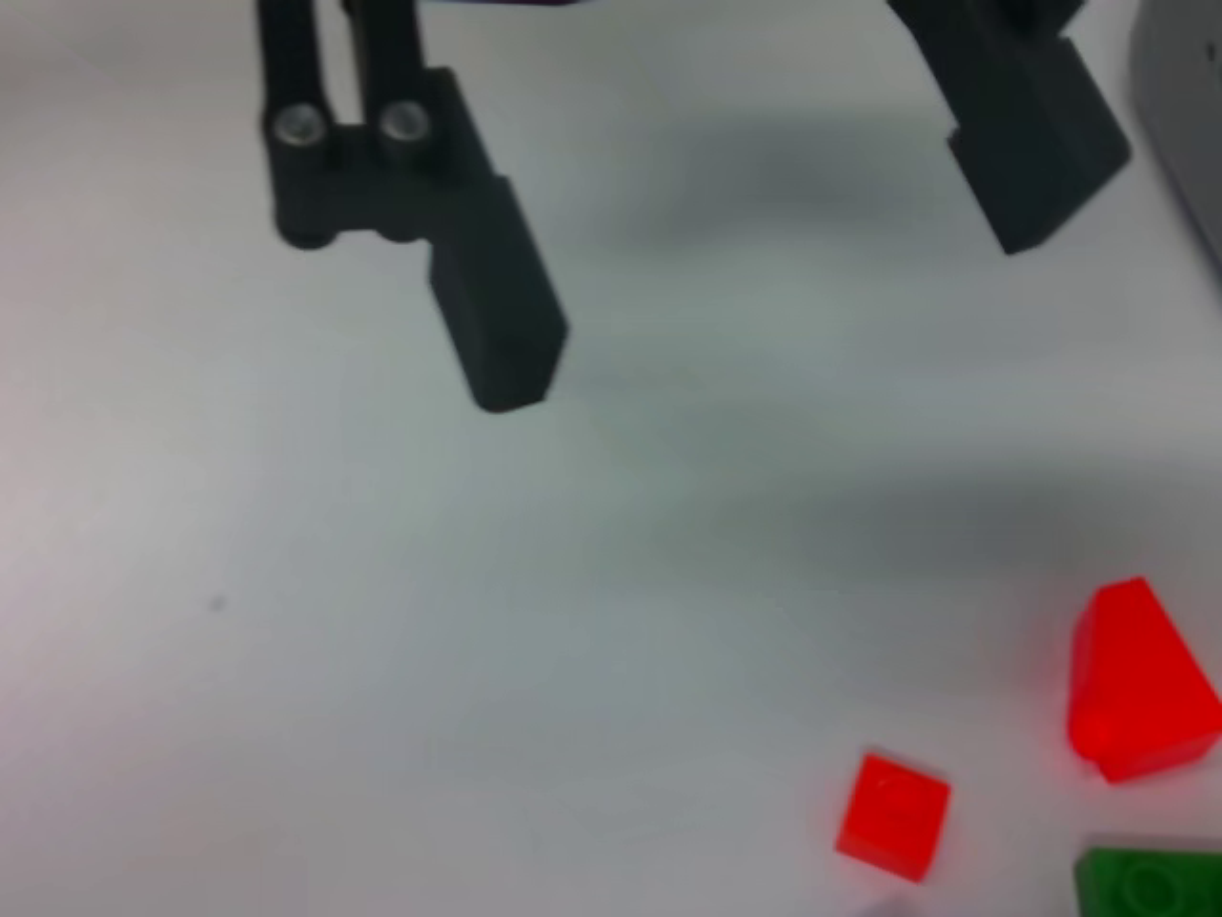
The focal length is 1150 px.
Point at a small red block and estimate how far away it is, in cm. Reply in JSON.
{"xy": [892, 818], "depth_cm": 19.5}
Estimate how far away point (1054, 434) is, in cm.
25.4
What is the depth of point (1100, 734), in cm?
20.1
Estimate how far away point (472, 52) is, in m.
0.34
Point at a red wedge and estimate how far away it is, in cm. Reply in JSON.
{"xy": [1142, 684], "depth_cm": 20.2}
